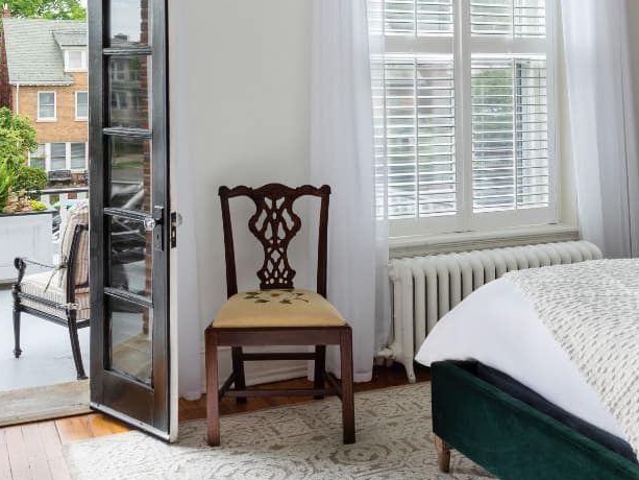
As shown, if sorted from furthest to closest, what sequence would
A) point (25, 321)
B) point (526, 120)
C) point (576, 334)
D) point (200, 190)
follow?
point (25, 321) > point (526, 120) > point (200, 190) > point (576, 334)

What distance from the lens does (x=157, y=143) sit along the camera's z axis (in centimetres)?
344

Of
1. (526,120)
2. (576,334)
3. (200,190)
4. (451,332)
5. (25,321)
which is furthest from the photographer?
(25,321)

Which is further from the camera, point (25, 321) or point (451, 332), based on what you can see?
point (25, 321)

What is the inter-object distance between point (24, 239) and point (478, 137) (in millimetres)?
3953

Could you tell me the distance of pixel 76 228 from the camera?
14.2 ft

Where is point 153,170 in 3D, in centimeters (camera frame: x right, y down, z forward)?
(-67, -28, 347)

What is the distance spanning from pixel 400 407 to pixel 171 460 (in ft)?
3.57

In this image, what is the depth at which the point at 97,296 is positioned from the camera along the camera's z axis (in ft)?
12.4

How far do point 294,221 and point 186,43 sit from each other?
962 mm

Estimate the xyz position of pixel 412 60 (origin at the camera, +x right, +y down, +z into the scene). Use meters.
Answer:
(0.47, -0.93, 4.43)

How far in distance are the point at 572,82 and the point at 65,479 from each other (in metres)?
3.27

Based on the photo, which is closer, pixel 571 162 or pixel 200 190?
pixel 200 190

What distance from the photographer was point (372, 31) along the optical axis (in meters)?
4.19

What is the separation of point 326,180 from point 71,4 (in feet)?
29.4

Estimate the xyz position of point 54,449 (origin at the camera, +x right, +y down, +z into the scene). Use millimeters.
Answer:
(-1053, 821, 3471)

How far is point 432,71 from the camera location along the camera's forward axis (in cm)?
451

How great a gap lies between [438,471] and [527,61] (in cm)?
249

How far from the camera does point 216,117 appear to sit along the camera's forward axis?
3.95 metres

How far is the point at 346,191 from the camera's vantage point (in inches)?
164

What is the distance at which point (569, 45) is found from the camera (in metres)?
4.73

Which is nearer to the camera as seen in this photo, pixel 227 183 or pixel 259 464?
pixel 259 464

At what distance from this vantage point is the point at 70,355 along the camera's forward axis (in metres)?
5.09
